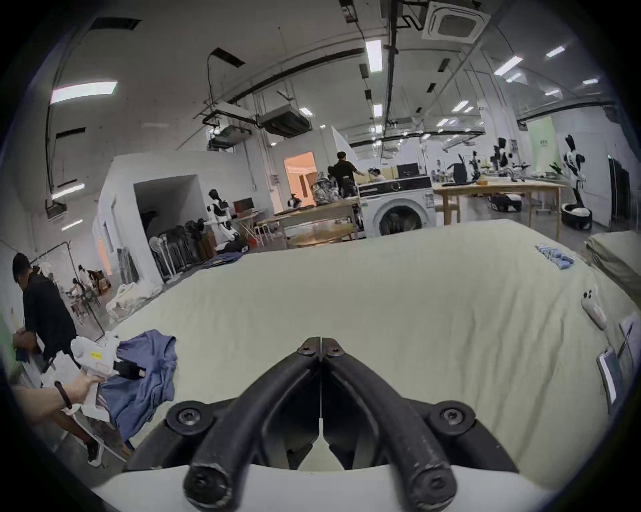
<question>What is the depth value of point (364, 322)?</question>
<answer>~408 mm.</answer>
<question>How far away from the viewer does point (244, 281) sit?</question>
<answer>~800 mm.</answer>
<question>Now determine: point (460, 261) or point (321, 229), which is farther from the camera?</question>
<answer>Point (321, 229).</answer>
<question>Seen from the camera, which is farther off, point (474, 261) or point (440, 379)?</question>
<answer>Point (474, 261).</answer>
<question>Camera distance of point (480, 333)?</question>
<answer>~262 mm.</answer>
